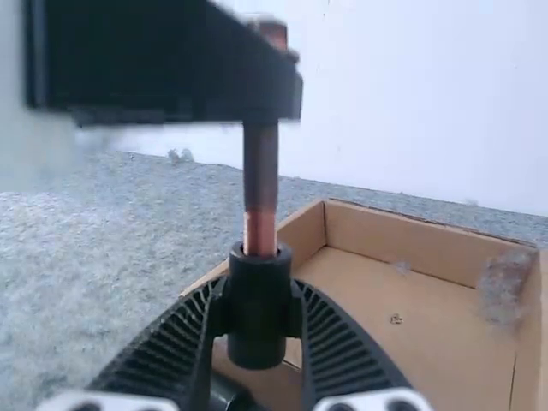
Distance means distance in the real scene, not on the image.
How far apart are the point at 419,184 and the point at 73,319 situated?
1.117ft

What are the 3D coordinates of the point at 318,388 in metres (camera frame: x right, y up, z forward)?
(0.007, -0.037, 0.079)

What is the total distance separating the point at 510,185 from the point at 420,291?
19.2 cm

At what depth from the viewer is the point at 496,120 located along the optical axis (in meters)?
0.365

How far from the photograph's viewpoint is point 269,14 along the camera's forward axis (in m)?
0.414

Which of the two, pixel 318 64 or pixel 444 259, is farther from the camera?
pixel 318 64

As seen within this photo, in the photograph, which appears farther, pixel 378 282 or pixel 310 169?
pixel 310 169

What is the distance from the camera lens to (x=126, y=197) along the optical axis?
407mm

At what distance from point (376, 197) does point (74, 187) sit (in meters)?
0.330

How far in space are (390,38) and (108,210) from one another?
0.321 metres

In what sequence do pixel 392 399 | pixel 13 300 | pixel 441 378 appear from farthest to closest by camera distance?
1. pixel 13 300
2. pixel 441 378
3. pixel 392 399

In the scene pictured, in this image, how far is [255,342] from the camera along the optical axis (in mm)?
114

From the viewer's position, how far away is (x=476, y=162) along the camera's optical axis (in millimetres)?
385

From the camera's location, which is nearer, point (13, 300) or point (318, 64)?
point (13, 300)

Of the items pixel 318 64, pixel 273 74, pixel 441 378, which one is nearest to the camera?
pixel 273 74

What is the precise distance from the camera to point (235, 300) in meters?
0.113

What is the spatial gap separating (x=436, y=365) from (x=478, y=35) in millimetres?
292

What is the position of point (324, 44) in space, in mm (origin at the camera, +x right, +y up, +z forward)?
(44, 168, 402)

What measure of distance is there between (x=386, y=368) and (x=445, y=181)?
14.06 inches

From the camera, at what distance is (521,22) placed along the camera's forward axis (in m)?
0.331

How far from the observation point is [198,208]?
384 millimetres

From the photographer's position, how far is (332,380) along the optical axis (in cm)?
8.1

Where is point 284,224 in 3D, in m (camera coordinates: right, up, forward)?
(0.002, -0.013, 0.265)
